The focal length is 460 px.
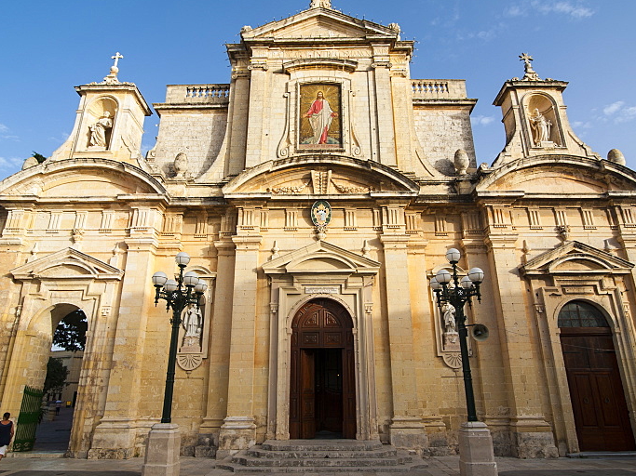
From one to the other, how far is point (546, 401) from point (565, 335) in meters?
2.29

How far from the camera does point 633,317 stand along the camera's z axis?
50.0ft

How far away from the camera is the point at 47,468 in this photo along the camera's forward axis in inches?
481

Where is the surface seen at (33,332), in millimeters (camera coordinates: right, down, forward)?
(-9527, 3163, 15425)

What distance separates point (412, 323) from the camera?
15.1m

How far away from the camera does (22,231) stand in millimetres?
16258

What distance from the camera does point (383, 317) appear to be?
15.0 meters

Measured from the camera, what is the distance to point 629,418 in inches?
563

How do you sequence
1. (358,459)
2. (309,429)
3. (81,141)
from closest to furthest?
(358,459) < (309,429) < (81,141)

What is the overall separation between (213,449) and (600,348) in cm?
1280

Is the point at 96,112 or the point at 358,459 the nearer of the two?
the point at 358,459

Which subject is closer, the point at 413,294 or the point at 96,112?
the point at 413,294

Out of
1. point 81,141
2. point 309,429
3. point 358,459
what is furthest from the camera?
point 81,141

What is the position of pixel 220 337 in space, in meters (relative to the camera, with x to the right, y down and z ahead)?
(-3.24, 3.30, 15.20)

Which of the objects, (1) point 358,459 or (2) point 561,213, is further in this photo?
(2) point 561,213

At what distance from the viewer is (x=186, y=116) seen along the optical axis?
1956cm

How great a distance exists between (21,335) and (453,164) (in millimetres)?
16264

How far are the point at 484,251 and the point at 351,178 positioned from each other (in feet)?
17.7

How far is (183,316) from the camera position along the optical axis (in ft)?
49.7

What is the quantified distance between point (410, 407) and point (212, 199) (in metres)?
9.62

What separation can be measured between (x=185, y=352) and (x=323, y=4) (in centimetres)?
1559

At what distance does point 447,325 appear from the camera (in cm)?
1498

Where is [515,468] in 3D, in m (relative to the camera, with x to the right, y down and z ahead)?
(5.12, 5.97, 11.93)
